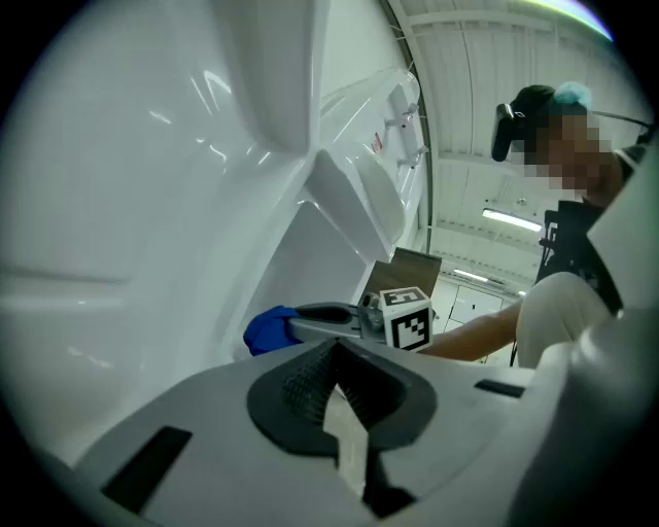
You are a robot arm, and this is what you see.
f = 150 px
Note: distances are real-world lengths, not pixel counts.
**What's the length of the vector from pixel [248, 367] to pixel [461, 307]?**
around 457.3 centimetres

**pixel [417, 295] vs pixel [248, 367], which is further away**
pixel [417, 295]

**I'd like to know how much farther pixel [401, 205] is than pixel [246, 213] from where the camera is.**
around 12.6 centimetres

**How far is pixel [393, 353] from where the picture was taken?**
around 7.9 centimetres

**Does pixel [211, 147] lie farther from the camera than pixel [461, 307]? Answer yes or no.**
no

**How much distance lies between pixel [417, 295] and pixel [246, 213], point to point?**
around 21.2 centimetres

